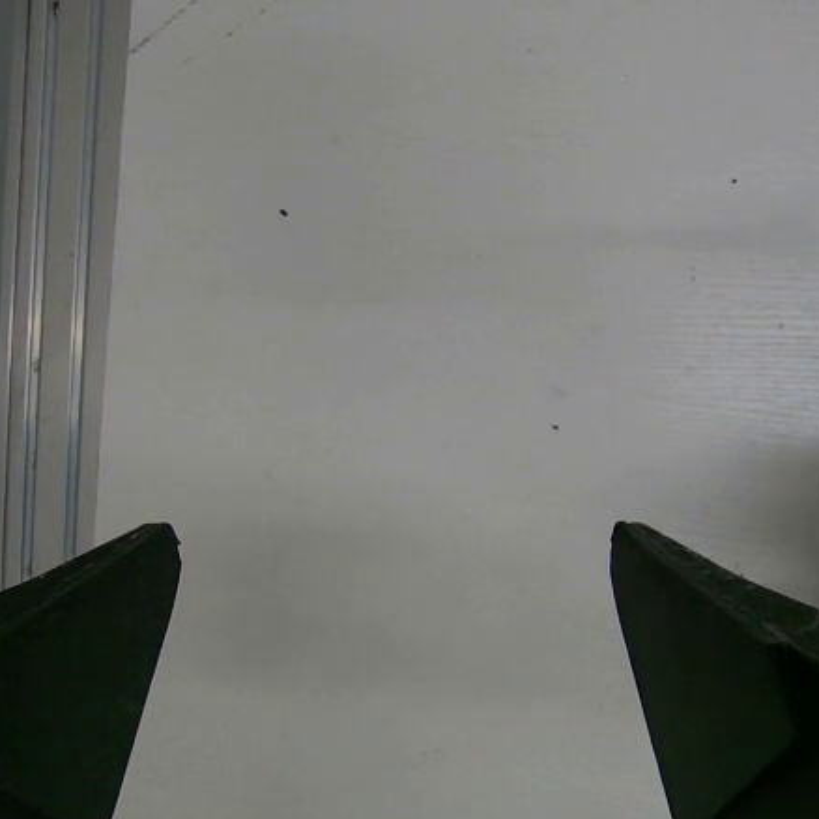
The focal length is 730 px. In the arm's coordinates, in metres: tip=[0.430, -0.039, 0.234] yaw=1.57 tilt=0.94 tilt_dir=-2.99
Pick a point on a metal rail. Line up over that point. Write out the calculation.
Metal rail: at (28, 281)
Spot straight below the gripper: (495, 505)
Gap right in the image ~ -0.275 m
Gap up in the image ~ 0.134 m
Image right, in the arm's axes = (cos(yaw), sin(yaw)) = (cos(1.57), sin(1.57)) = (0.001, 1.000)
Image up, in the arm's axes = (-sin(yaw), cos(yaw)) = (-1.000, 0.001)
Move = gap right * image right + gap up * image up = -0.275 * (0.001, 1.000) + 0.134 * (-1.000, 0.001) = (-0.134, -0.275) m
New position = tip + move = (0.430, -0.039) + (-0.134, -0.275) = (0.296, -0.314) m
Length of the move = sqrt((-0.134)**2 + (-0.275)**2) = 0.306 m
Lined up before moving (within 0.02 m)? 0.306 >= 0.02, so no
